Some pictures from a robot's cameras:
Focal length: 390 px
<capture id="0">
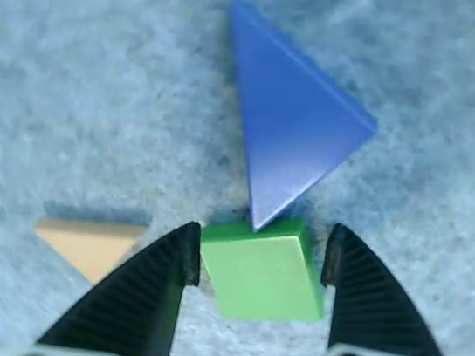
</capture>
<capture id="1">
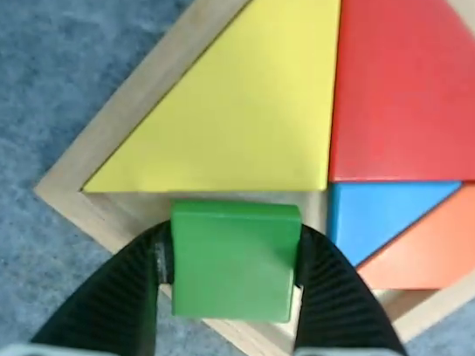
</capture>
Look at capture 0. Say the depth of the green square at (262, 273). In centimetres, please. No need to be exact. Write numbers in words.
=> twelve centimetres
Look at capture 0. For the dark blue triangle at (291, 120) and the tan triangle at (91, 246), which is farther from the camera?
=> the tan triangle
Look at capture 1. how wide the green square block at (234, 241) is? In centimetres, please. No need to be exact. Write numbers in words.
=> three centimetres
